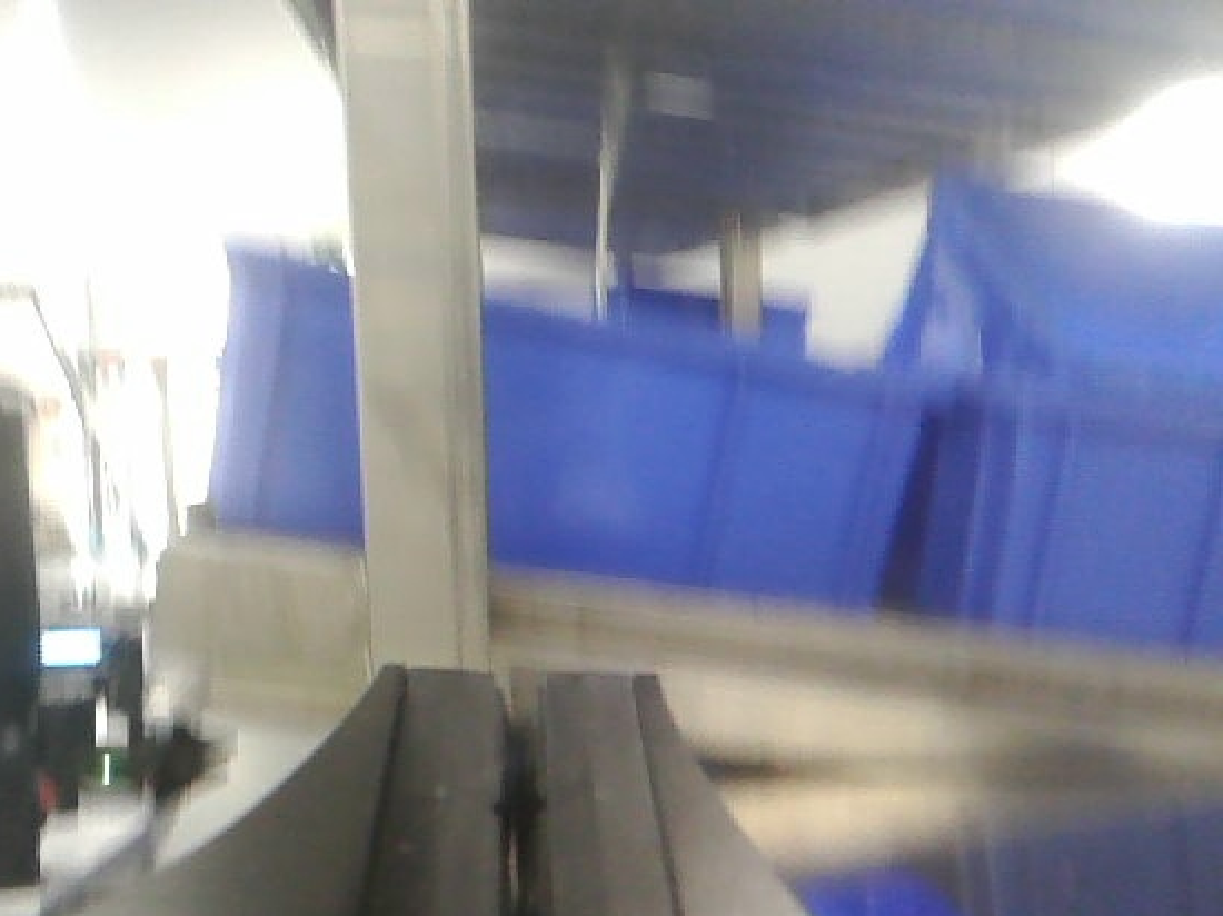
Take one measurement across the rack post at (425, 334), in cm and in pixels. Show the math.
Actual size ≈ 6.2 cm
Edge pixels: (357, 338), (479, 331)
Size in pixels = sqrt((479 - 357)^2 + (338 - 331)^2) = 122 px
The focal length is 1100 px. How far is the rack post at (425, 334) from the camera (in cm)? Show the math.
Depth = focal length * actual size / size in pixels = 1100 * 6.2 / 122 = 55.9 cm
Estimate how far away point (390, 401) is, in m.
0.56
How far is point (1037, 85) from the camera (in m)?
0.88
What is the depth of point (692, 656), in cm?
62.0
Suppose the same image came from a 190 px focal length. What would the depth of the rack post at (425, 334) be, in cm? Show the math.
Depth = focal length * actual size / size in pixels = 190 * 6.2 / 122 = 9.7 cm
